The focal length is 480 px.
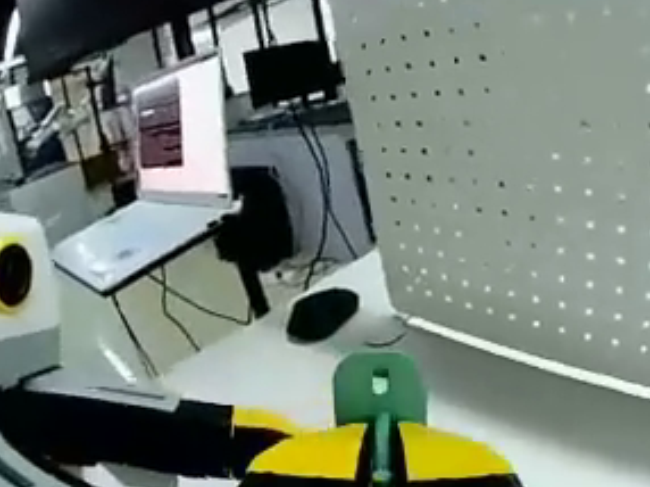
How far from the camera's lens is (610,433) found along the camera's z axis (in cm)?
31.2

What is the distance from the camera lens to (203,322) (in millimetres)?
2290

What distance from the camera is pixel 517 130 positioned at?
1.104ft

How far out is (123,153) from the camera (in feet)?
13.20

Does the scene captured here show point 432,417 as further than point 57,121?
No

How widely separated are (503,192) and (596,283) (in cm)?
10.7

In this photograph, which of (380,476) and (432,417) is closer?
(380,476)

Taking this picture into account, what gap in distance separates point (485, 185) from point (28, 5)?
2.894ft

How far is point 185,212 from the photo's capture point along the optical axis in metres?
0.78

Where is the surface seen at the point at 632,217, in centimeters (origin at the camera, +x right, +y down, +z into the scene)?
(21.5, -1.5, 28.8)

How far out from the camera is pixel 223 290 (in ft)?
8.41

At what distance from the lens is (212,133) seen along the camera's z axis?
719 mm

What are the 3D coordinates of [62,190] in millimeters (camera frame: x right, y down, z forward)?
(-2374, -424, 3848)

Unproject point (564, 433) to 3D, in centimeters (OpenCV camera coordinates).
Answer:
(18.7, 15.8, 33.1)

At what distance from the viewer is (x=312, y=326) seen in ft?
1.87

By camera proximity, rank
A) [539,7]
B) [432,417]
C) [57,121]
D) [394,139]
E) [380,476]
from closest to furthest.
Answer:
[380,476] → [539,7] → [432,417] → [394,139] → [57,121]

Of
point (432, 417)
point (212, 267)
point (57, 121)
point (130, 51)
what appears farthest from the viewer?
point (130, 51)

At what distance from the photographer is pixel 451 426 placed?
379 millimetres

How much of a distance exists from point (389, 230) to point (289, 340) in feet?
0.60

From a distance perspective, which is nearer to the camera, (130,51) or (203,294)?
(203,294)

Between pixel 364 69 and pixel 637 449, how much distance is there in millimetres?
410

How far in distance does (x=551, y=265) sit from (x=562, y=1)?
0.21 m

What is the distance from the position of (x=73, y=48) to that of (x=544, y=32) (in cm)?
75.0
